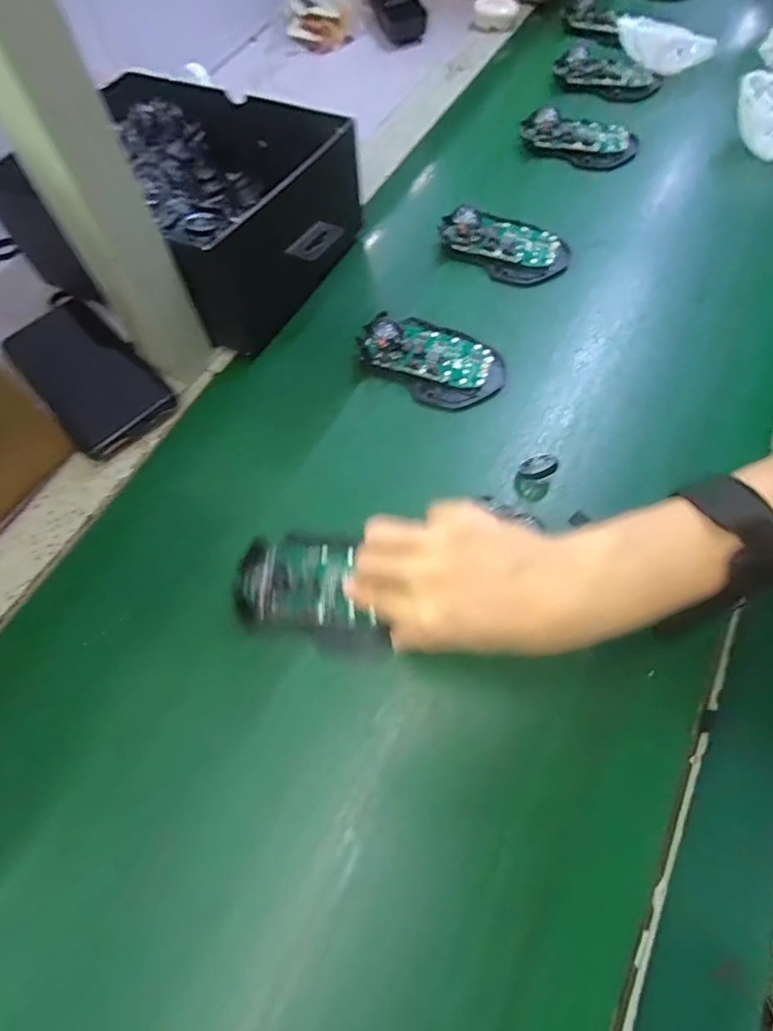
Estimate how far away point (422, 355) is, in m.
0.397
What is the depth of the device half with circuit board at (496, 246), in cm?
46.6
